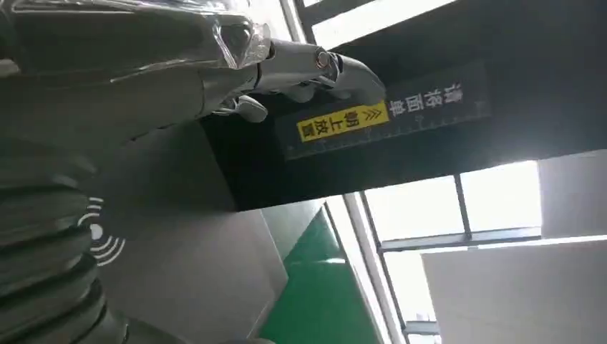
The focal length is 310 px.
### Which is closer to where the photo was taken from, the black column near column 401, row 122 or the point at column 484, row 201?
The black column near column 401, row 122.

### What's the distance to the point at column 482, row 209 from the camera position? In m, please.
2.849 m.

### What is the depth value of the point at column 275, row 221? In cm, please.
55.9 cm.

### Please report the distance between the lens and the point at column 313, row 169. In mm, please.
358 mm.

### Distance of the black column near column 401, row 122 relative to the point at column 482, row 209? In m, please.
3.002 m.

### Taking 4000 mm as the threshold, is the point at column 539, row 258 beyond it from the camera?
No.

